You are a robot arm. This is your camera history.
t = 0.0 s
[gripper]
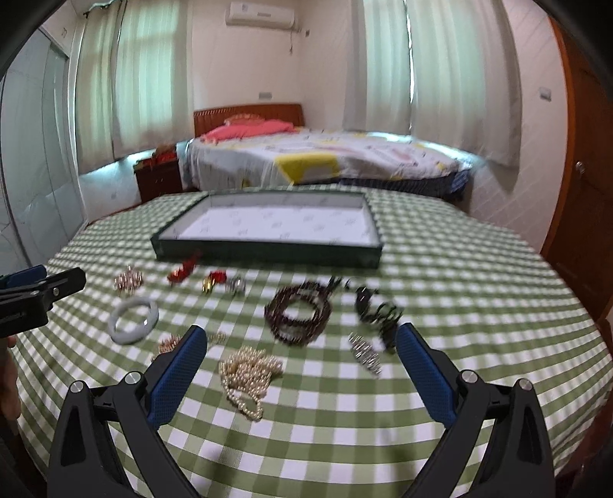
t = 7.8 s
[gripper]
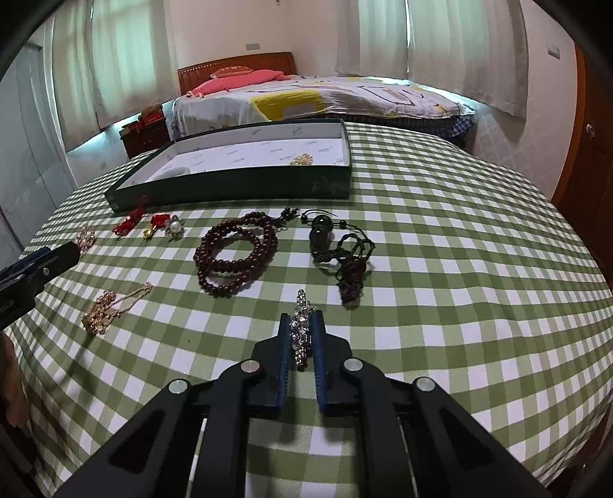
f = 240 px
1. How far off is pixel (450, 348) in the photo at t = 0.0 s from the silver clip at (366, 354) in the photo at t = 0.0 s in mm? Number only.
88
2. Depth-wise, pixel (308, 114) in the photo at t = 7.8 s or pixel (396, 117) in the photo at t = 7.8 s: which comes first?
pixel (308, 114) in the photo at t = 7.8 s
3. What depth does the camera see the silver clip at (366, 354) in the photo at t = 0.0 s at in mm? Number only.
189
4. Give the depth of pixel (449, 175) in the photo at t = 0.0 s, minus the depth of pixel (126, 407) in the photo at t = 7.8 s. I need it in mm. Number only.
1047
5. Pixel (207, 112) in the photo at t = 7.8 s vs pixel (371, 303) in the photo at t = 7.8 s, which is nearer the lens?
pixel (371, 303) in the photo at t = 7.8 s
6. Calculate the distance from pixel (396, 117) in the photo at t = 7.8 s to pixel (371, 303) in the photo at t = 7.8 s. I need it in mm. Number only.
921
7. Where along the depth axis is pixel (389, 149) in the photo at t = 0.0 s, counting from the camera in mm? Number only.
1066
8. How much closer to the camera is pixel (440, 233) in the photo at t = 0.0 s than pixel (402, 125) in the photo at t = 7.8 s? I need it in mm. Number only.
410
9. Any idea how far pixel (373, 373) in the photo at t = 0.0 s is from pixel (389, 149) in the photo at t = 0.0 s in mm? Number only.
1200
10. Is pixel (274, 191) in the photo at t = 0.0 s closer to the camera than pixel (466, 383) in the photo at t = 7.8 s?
No.
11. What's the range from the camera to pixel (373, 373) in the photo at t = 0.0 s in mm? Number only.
173
